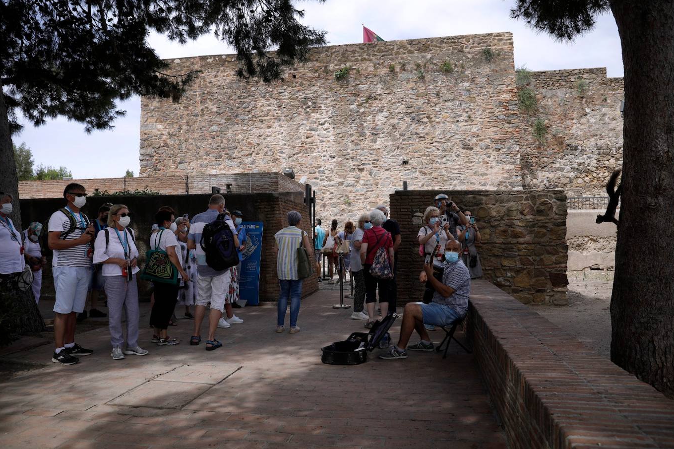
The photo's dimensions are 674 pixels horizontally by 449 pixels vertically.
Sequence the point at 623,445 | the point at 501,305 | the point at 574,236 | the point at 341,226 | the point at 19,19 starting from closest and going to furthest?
1. the point at 623,445
2. the point at 501,305
3. the point at 19,19
4. the point at 574,236
5. the point at 341,226

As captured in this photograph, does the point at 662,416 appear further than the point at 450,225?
No

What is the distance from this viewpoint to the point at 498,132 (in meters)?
18.4

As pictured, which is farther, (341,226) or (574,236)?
(341,226)

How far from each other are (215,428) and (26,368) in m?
2.82

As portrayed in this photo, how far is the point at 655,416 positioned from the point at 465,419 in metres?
1.78

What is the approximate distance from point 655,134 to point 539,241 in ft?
18.4

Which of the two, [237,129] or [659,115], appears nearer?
[659,115]

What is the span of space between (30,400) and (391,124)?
16.4 m

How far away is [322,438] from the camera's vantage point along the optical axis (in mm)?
3352

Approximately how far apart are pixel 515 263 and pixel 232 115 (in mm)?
13968

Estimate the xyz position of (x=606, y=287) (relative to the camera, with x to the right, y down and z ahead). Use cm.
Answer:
(595, 139, 1154)

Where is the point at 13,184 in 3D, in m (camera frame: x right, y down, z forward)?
(-4.27, -0.53, 6.92)

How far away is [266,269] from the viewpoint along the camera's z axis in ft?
32.3

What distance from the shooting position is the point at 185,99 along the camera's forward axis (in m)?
20.6

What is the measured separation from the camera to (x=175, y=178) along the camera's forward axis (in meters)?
13.4

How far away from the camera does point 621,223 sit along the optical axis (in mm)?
4287

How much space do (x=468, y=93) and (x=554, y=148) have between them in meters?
4.23

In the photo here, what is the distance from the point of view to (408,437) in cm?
338

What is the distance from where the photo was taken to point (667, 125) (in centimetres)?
393

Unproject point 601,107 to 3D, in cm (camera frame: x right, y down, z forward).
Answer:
(983, -434, 1943)

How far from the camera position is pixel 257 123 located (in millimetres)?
20038

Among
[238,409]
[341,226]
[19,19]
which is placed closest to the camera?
[238,409]
